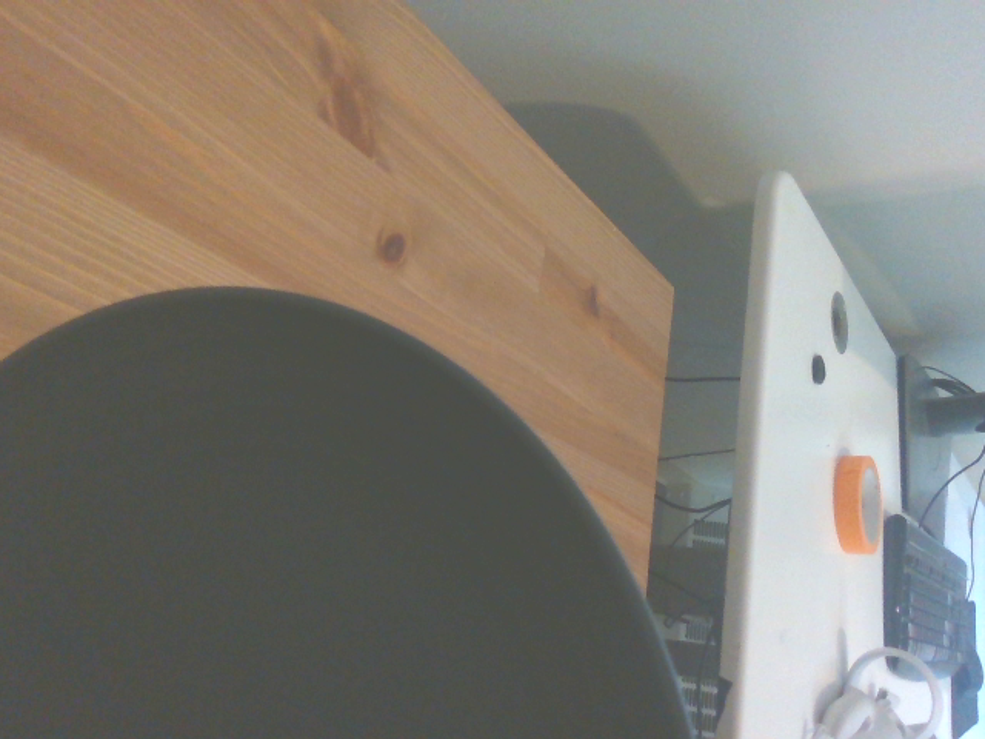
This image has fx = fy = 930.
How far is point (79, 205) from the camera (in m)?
0.308
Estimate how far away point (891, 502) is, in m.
1.165
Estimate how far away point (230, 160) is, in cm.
36.0
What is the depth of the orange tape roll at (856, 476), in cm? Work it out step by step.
Physical size ≈ 9.9 cm
Edges: (858, 456), (858, 553)
Size in pixels = 553 − 456 = 97 px
Depth = focal length × physical size / size in pixels = 930 × 9.9 / 97 = 94.9 cm
